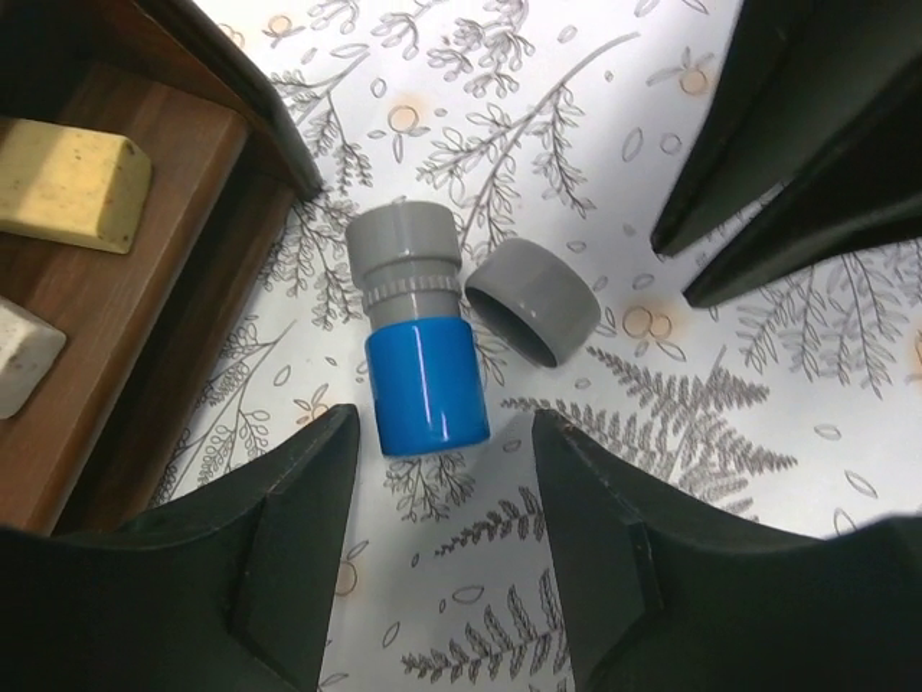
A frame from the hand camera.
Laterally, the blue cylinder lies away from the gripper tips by 0.004 m left.
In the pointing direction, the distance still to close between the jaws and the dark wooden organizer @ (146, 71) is 0.047 m.
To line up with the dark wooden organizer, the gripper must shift left.
